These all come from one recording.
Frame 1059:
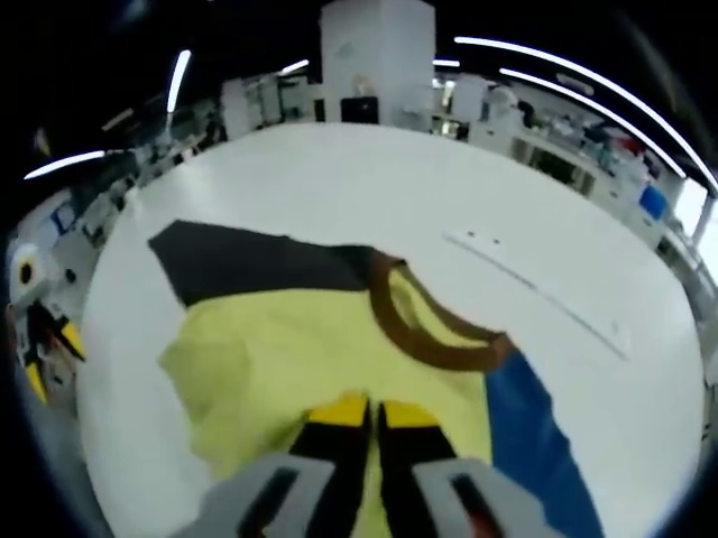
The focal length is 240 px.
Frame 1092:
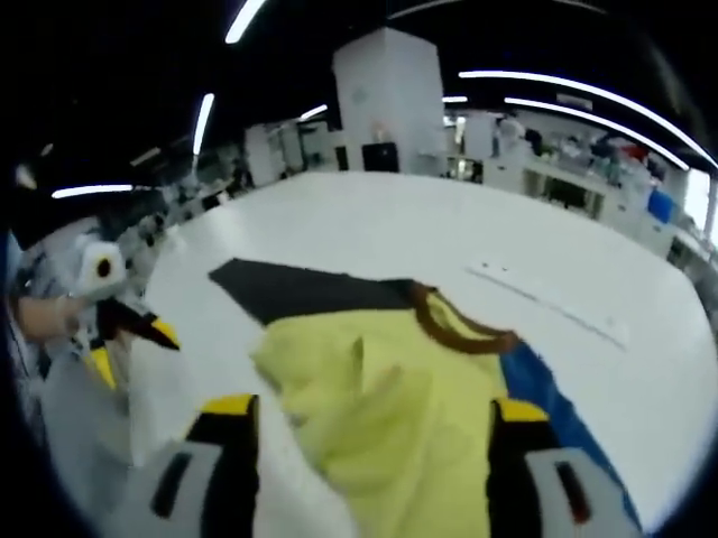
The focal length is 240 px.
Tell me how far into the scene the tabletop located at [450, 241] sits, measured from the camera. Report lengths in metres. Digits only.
0.434
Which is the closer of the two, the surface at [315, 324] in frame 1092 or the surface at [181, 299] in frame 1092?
surface at [315, 324] in frame 1092
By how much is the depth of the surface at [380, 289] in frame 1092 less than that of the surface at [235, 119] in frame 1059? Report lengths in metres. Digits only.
3.441
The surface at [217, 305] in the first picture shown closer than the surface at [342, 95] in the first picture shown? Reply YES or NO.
YES
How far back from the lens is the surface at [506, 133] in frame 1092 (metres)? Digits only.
2.703
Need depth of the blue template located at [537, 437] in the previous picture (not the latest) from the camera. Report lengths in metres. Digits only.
0.113
